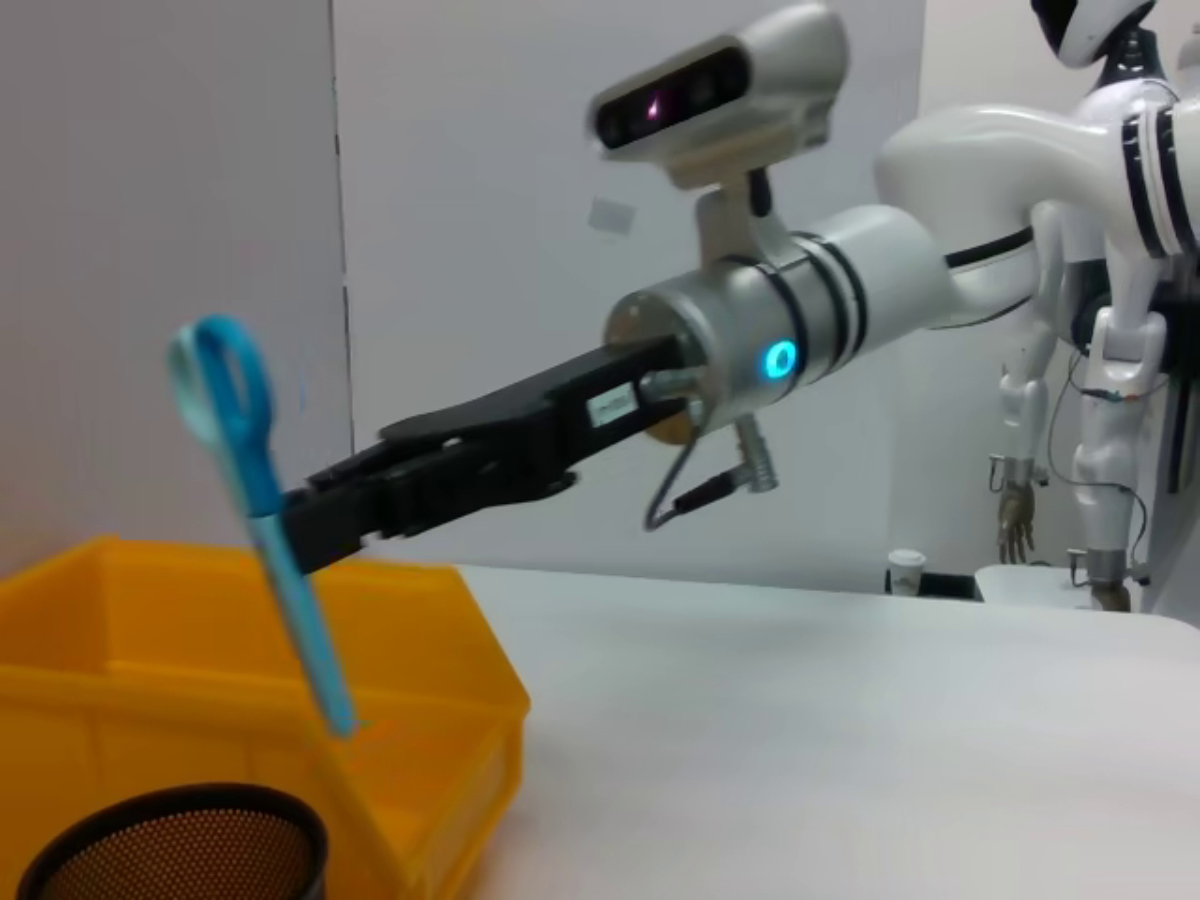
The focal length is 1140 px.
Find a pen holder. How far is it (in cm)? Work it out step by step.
Pixel: (177, 842)
Endpoints: (53, 841), (327, 841)
Apparent size = 327 - 53 = 274 px
Physical size ≈ 7.9 cm
Distance from the camera = focal length · physical size / apparent size = 1140 · 7.9 / 274 = 32.9 cm
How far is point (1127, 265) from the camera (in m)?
1.741
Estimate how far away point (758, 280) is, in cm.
43.3
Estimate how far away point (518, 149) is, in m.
0.799
